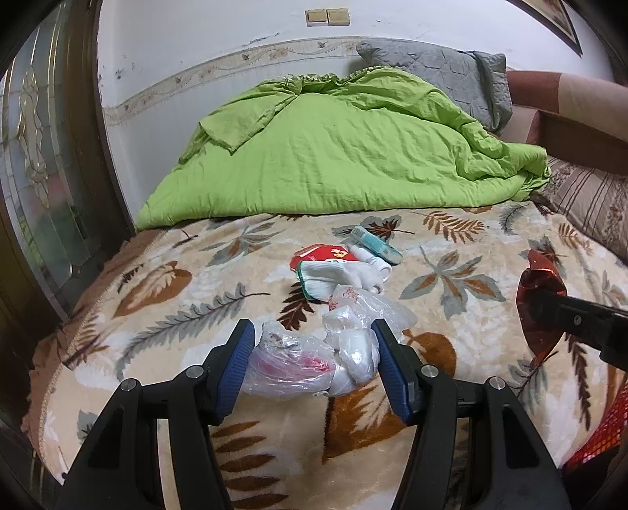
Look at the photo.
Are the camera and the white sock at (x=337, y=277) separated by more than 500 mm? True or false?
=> false
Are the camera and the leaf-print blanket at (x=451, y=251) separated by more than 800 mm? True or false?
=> false
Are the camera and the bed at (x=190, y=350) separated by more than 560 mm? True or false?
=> false
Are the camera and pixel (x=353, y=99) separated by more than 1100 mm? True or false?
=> false
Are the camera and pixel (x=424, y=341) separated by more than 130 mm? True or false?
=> true
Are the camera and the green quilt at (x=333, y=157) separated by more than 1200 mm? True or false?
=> false
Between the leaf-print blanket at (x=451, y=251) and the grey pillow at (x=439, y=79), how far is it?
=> 743 mm
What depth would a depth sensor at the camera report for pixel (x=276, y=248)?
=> 401 mm
